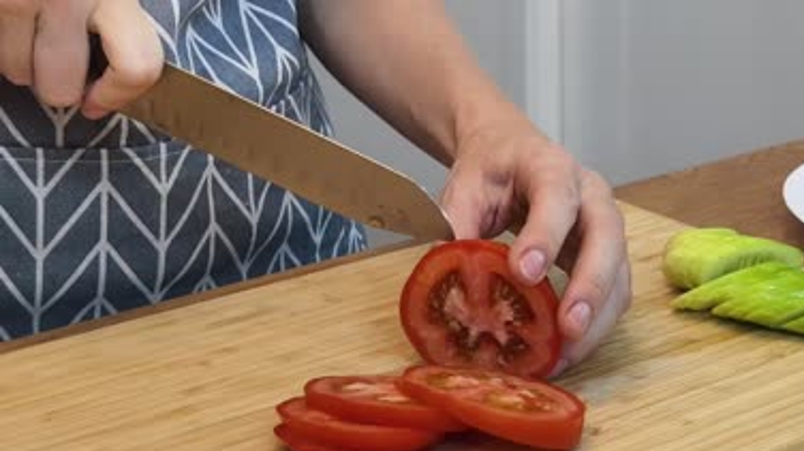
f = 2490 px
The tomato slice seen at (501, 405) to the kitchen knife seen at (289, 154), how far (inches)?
Around 7.3 inches.
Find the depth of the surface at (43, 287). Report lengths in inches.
Around 49.5 inches.
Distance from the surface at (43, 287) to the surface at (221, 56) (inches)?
Around 6.1 inches.
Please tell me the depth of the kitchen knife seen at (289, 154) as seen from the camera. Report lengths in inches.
Around 45.9 inches.
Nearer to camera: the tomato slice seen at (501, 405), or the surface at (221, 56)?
The tomato slice seen at (501, 405).
